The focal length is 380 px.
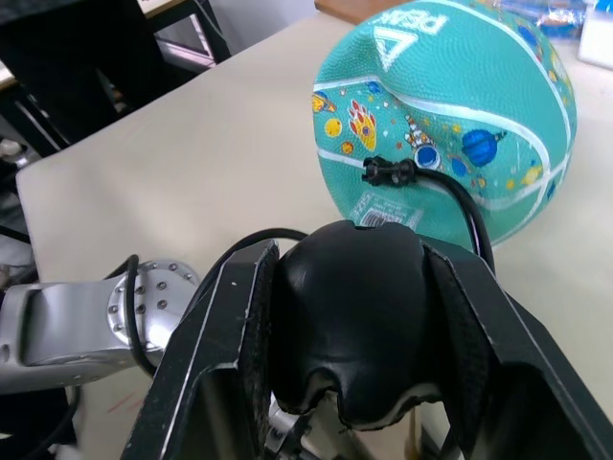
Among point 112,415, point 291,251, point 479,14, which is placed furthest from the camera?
point 112,415

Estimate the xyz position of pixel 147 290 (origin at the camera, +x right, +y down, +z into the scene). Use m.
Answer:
(-0.096, 0.038, 0.225)

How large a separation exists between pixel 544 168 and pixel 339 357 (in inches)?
8.07

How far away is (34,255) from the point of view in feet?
1.417

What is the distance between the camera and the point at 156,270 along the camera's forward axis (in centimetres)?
23.3

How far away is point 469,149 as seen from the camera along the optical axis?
21.2 cm

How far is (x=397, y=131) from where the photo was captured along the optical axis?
0.822 feet

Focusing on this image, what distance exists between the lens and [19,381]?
8.23 inches

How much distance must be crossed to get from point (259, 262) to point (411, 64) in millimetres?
189

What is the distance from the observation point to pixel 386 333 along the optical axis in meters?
0.068

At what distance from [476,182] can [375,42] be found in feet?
0.354

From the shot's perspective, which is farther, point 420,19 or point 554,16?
point 554,16

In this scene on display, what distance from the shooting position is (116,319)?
0.220 metres

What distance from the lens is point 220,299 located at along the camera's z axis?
68mm

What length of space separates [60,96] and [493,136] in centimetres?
98.1

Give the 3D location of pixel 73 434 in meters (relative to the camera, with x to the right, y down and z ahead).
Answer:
(-0.169, 0.150, 0.269)

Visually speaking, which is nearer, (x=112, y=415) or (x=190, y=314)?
(x=190, y=314)
